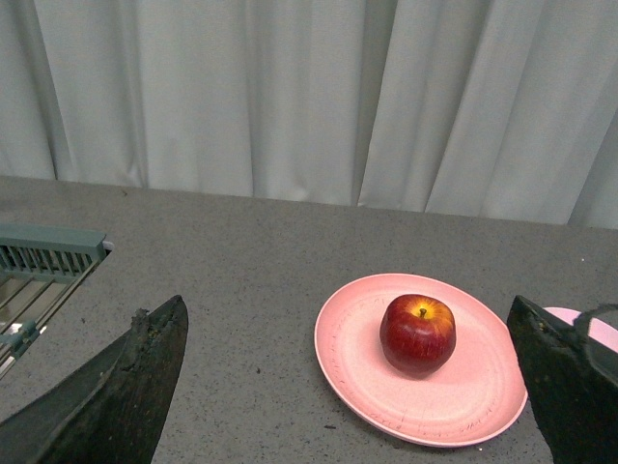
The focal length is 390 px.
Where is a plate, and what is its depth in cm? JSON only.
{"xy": [468, 401], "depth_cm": 38.8}
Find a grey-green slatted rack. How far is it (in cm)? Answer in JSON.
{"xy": [45, 261], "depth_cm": 62.3}
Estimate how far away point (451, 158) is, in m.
0.66
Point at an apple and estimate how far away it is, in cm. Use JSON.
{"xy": [417, 328], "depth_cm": 37.3}
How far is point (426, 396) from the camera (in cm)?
39.0
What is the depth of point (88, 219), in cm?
65.9
